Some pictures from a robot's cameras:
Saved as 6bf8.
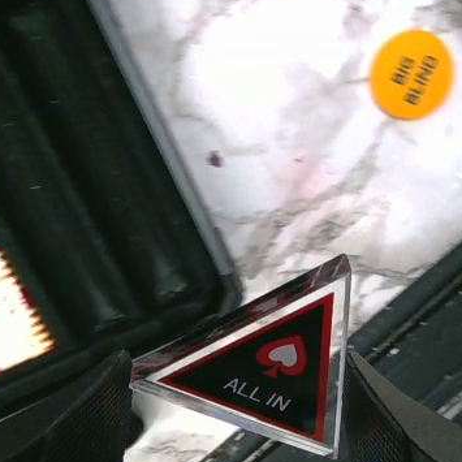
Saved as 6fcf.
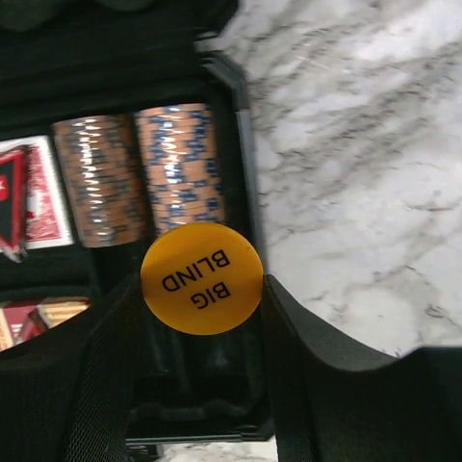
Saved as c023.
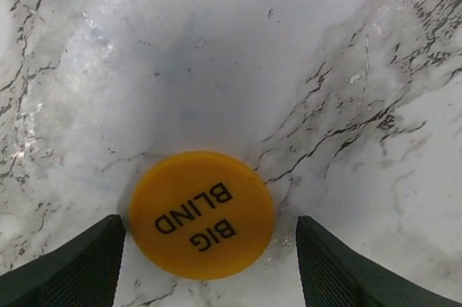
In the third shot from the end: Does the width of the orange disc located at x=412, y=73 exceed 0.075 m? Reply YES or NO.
NO
